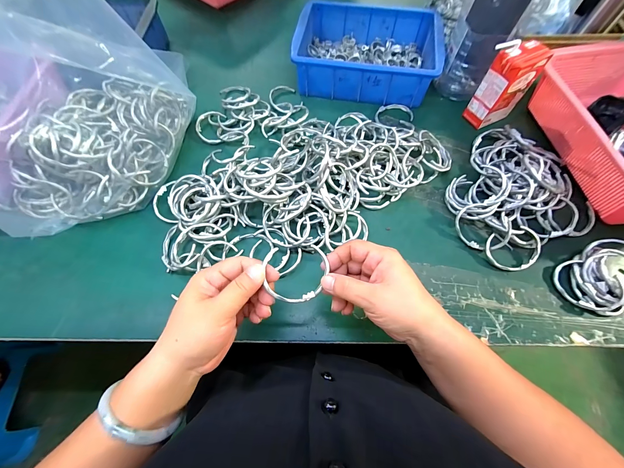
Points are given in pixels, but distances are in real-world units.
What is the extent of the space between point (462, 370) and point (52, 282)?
1.573 feet

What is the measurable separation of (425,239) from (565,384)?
3.522 feet

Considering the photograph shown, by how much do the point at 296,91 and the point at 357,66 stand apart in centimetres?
12.0

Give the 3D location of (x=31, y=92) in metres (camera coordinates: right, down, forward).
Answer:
(-0.411, -0.208, 0.388)

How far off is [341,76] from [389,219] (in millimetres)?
258

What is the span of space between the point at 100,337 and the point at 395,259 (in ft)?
1.146

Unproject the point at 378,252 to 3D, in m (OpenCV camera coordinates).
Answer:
(0.063, 0.017, 0.250)

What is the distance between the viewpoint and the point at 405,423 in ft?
0.605

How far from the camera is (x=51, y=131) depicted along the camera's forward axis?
324mm

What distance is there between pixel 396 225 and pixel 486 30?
34.0 centimetres

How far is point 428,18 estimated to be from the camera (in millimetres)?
480

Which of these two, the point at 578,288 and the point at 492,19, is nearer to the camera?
the point at 578,288

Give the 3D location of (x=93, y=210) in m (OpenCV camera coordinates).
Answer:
(-0.299, -0.032, 0.362)

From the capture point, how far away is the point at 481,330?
32.0cm

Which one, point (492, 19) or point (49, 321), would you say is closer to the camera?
point (49, 321)

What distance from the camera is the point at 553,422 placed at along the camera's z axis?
218 mm

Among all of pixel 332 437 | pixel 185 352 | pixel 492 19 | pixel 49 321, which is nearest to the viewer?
pixel 332 437

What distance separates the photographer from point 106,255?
36.2 centimetres

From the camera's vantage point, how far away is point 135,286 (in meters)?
0.343

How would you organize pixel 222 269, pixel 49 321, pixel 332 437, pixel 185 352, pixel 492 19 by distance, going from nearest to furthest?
pixel 332 437 < pixel 185 352 < pixel 222 269 < pixel 49 321 < pixel 492 19

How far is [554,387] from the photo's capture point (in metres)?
0.959

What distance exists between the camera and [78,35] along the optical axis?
331 millimetres

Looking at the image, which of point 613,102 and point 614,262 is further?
point 613,102
